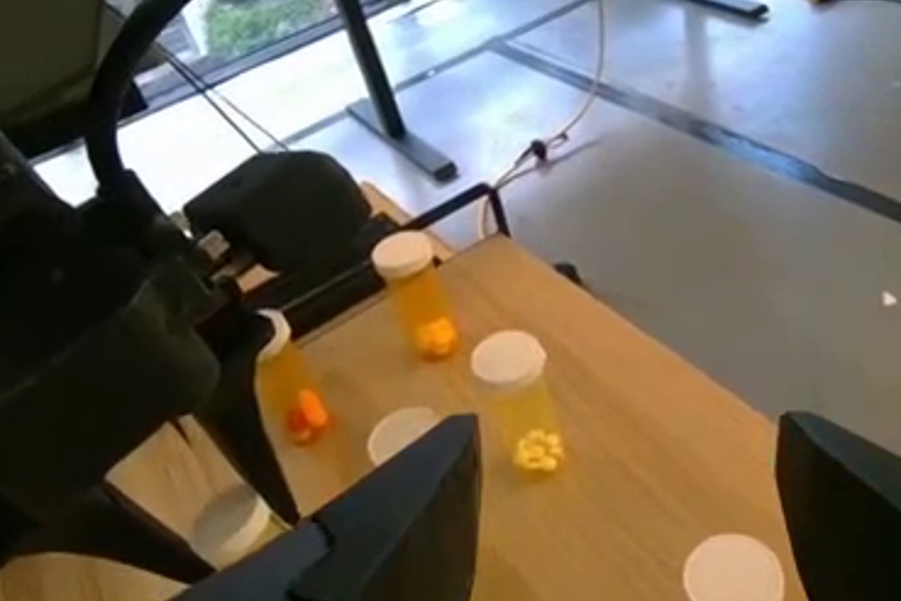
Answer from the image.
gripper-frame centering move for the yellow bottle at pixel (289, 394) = left 0.135 m, down 0.104 m
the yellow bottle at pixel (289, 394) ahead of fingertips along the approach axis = 0.221 m
